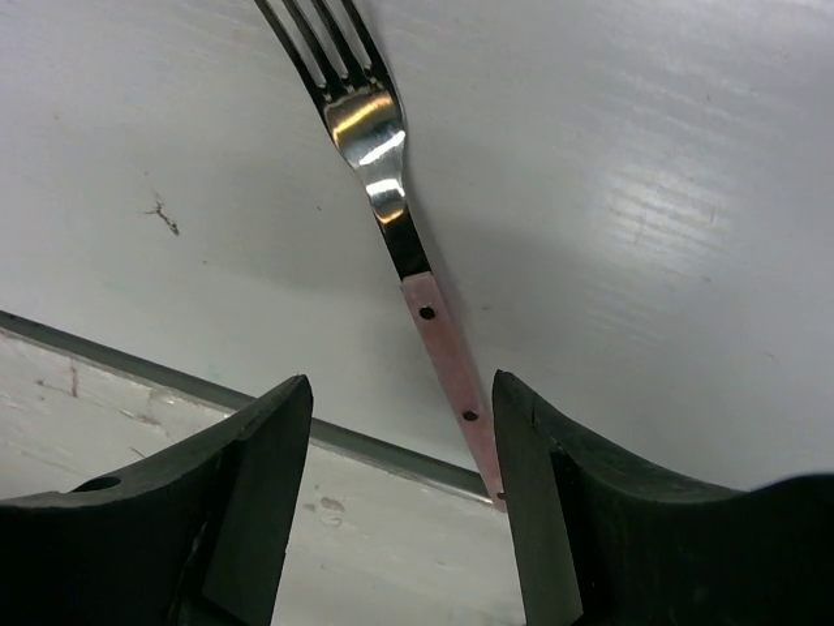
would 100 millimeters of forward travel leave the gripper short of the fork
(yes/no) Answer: no
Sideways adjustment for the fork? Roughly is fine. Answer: left by 12 millimeters
